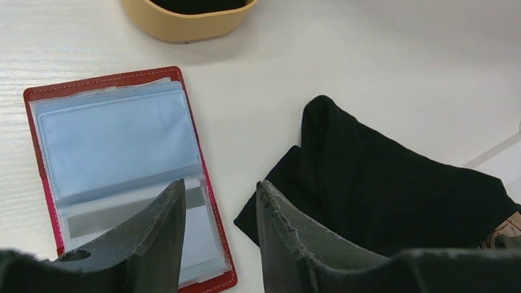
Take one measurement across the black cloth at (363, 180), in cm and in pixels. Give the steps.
True size: about 17.5 cm
Endpoints: (293, 147), (483, 239)
Apparent size = sqrt((483 - 293)^2 + (239 - 147)^2) = 211 px
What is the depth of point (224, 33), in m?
0.27
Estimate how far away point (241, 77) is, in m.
0.28
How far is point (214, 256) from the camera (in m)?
0.23
